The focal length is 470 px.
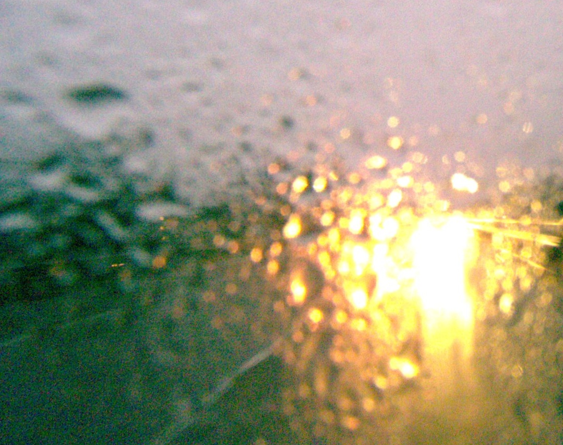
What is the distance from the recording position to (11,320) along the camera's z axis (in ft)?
37.0

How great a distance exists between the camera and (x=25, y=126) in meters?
22.8

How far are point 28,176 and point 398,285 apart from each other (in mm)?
18933

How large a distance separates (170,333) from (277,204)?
3867cm

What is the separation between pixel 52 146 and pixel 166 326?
14413 mm

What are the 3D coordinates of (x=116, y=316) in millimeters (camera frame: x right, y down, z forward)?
(-2876, 1779, 10308)

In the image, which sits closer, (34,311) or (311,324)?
(311,324)

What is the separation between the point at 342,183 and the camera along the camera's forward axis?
60.2 meters

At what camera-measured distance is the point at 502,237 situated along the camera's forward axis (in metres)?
25.5

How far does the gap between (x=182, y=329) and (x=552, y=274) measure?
8.20 meters

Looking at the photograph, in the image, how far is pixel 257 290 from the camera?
12.4m

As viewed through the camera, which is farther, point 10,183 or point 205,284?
point 10,183

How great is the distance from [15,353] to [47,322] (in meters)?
2.77

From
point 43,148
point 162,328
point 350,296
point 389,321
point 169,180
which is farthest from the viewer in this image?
point 169,180

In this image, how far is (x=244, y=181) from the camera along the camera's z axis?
4443cm

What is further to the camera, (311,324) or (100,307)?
(100,307)

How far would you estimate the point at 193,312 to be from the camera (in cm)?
996

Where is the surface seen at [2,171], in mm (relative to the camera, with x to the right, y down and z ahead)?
(-10608, -2059, 23547)

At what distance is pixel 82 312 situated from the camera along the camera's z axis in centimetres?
1137

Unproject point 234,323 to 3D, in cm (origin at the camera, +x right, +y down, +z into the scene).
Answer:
(-66, 169, 850)

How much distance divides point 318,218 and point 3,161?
33.6 metres

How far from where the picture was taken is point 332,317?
8221mm

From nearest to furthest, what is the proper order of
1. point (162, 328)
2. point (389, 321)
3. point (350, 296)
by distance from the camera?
point (389, 321), point (162, 328), point (350, 296)
